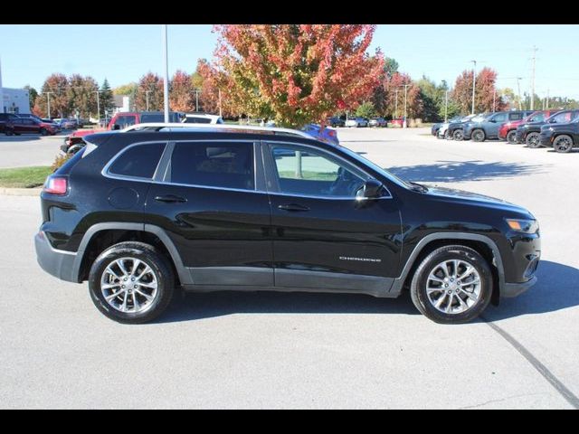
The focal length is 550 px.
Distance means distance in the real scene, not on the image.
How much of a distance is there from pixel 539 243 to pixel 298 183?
2.36 m

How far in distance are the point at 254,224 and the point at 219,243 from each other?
36cm

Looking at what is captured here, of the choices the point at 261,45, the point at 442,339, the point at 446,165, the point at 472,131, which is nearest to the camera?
the point at 442,339

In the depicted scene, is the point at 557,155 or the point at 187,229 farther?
the point at 557,155

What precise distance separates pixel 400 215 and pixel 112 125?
16061 millimetres

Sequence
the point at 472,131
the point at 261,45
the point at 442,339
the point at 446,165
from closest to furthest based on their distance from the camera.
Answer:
the point at 442,339
the point at 261,45
the point at 446,165
the point at 472,131

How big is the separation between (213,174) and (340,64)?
8605 millimetres

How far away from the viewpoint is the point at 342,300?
220 inches

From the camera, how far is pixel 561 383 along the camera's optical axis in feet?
12.6

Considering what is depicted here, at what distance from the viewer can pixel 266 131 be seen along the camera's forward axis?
5242 millimetres

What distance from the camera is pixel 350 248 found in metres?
4.88

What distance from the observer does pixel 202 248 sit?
4918mm

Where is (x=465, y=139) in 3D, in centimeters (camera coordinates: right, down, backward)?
(1228, -540, -3866)

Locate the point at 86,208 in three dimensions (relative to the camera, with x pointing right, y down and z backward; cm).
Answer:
(-180, -8, -490)

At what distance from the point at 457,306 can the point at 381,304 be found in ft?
2.60

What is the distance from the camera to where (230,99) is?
47.2 feet

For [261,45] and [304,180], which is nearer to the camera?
[304,180]

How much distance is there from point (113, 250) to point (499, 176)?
14421 mm

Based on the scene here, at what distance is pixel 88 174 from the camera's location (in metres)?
5.00

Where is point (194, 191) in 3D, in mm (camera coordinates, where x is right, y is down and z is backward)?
(-847, -229, -4918)

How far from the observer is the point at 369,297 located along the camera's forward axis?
5703 millimetres

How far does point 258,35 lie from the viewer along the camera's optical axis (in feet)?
42.9
